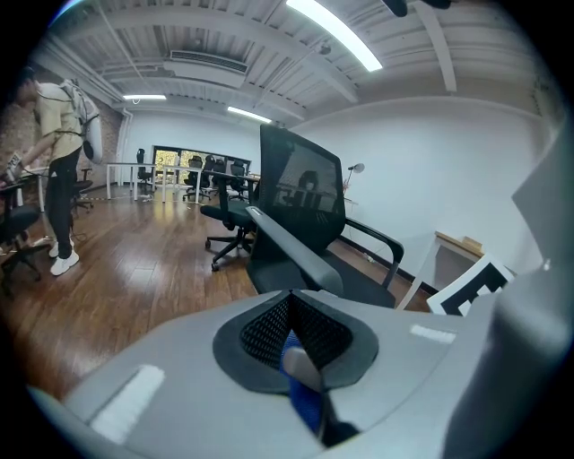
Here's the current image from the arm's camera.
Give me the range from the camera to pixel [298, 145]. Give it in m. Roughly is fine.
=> ~0.53 metres
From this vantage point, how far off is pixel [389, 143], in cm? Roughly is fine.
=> ~163 centimetres
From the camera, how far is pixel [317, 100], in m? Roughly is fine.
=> ~2.58 metres
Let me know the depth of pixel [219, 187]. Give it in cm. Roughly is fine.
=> ~84 centimetres
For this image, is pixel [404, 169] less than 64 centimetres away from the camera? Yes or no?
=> no
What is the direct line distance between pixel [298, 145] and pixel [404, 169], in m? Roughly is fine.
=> ~1.94 metres
